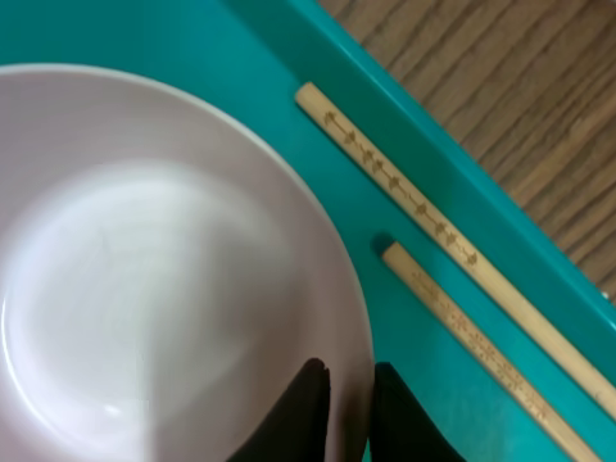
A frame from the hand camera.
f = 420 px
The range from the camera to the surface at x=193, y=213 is 12.0 cm.
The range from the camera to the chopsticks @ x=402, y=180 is 12.3 cm.
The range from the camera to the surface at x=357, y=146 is 12.3 cm.
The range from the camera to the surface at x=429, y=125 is 11.4 cm.
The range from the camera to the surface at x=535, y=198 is 12.8 cm.
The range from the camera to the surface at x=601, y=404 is 12.3 cm.
